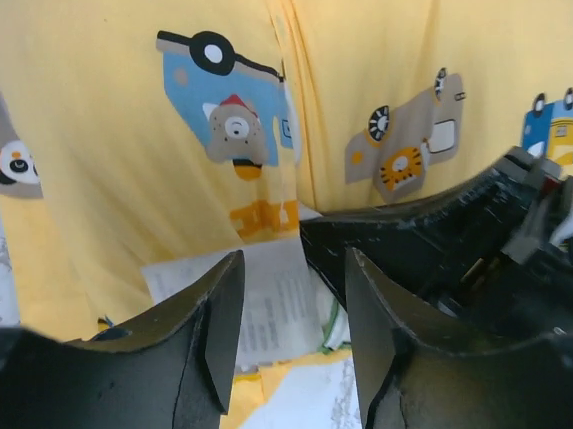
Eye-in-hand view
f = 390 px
**Question:** What's the z-distance of pixel x=532, y=201 from the camera?
**Answer:** Approximately 5.0 inches

**Question:** ok so pixel x=261, y=315 and pixel x=505, y=82, which one is further away from the camera in this shot
**Answer:** Pixel x=505, y=82

**Question:** In this picture, how far from the camera is pixel x=302, y=214?
**Answer:** Approximately 7.8 inches

**Question:** How far into the scene is pixel x=454, y=315, counting from the camera?
**Answer:** Approximately 5.8 inches

